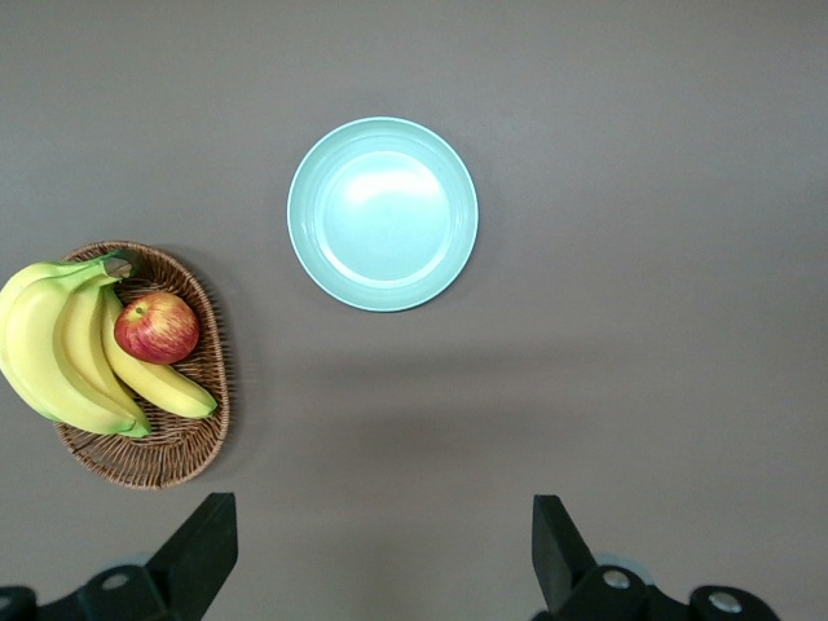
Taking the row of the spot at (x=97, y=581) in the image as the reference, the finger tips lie above it.
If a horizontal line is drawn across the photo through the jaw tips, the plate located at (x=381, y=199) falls above it.
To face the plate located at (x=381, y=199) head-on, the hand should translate 0.030m to the left and 0.153m up.
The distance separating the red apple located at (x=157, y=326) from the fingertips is 0.414m.
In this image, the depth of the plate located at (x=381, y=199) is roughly 0.534m.
